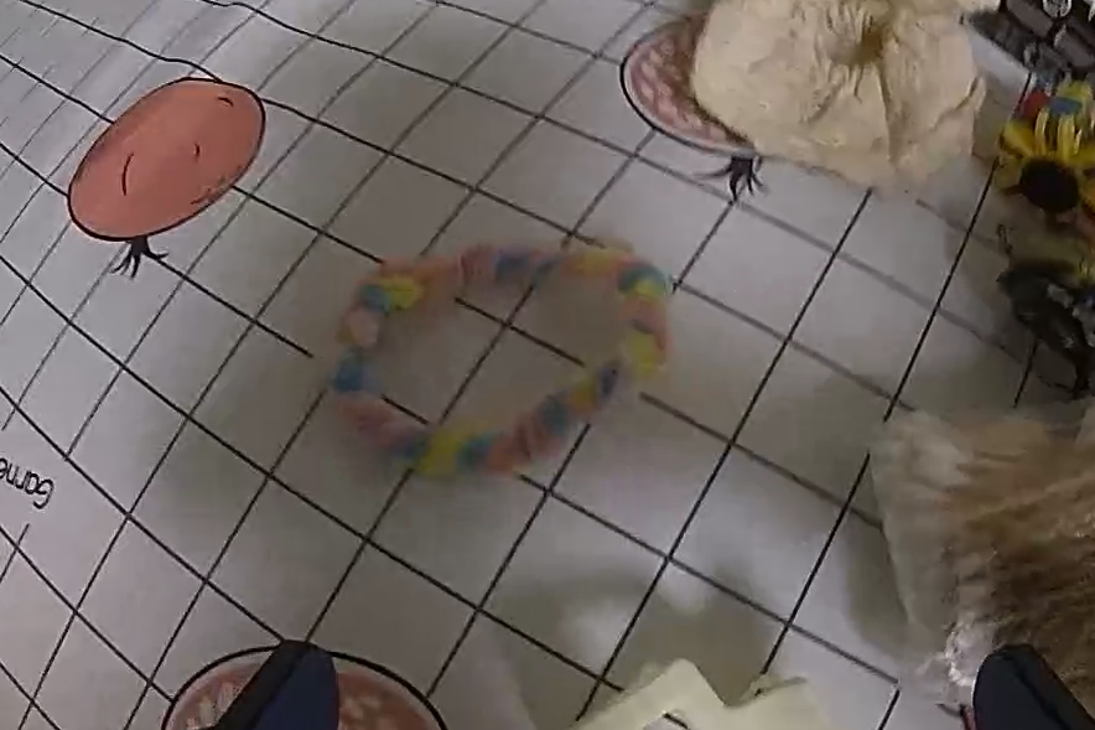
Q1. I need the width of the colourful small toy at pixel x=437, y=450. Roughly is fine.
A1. 7cm.

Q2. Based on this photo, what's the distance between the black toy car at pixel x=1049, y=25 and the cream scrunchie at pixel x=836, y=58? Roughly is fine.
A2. 9cm.

